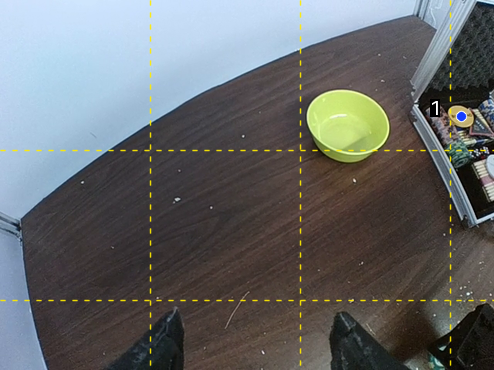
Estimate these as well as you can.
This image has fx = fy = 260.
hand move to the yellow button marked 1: 13 in to the right; 3 in up; 11 in forward
